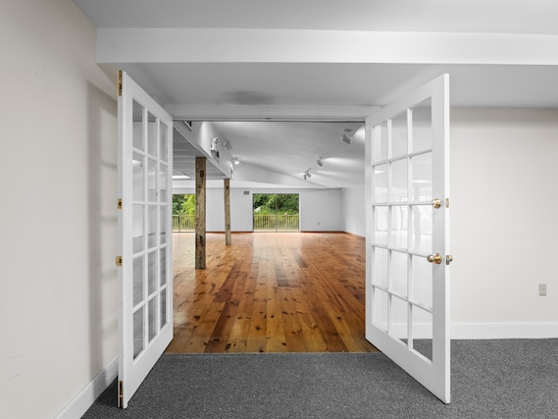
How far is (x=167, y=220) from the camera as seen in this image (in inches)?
94.6

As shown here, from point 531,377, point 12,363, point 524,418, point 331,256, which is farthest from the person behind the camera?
point 331,256

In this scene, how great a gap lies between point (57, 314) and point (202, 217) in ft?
14.6

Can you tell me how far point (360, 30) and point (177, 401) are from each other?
2.35 meters

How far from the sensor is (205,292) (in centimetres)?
409

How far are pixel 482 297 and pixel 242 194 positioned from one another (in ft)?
37.6

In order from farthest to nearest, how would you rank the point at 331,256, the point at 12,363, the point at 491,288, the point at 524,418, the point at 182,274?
1. the point at 331,256
2. the point at 182,274
3. the point at 491,288
4. the point at 524,418
5. the point at 12,363

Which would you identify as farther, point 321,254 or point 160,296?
point 321,254

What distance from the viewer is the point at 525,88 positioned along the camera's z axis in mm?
2281

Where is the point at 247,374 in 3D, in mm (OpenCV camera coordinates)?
(-206, 1071, 2060)

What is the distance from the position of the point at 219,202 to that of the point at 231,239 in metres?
3.16

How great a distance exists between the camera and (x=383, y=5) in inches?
64.1

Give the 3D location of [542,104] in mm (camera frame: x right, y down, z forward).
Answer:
(2146, -855, 2640)

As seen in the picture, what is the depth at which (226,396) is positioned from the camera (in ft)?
5.94

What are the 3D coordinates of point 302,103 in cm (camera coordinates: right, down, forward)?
(18, -83, 248)

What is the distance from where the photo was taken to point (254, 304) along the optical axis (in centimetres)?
362

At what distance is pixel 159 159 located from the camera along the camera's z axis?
2.22 meters

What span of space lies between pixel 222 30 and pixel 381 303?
2230 millimetres

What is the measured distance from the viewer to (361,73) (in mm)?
1993

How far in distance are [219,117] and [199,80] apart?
1.53 feet

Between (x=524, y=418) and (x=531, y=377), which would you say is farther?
(x=531, y=377)

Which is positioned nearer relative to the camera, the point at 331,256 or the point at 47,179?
the point at 47,179

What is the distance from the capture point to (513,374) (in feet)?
6.89
